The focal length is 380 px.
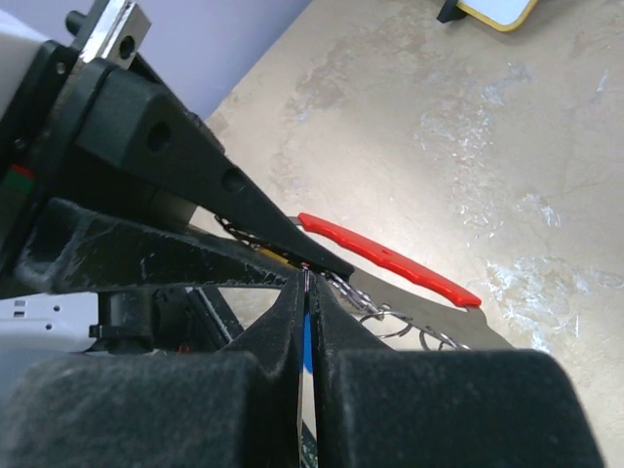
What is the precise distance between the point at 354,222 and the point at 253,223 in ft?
1.150

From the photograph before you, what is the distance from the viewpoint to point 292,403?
5.3 centimetres

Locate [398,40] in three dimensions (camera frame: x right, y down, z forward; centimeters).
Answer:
(11.0, -27.3, 52.3)

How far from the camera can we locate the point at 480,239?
0.409 metres

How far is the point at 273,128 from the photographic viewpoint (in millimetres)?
578

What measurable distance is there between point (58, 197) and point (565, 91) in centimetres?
48.6

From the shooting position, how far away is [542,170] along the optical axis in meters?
0.401

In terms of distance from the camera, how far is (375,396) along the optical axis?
3.2cm

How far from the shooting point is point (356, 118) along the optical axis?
51.8cm

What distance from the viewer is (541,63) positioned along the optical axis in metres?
0.431

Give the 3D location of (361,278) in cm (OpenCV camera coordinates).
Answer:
(2.0, 1.8, 17.8)

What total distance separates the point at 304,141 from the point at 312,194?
0.084 meters

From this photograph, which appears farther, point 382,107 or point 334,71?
point 334,71

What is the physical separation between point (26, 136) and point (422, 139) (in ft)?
1.436

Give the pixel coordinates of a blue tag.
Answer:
(307, 336)

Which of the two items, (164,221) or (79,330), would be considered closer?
(164,221)

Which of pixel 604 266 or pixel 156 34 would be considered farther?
pixel 156 34

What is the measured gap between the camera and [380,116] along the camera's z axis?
502 millimetres
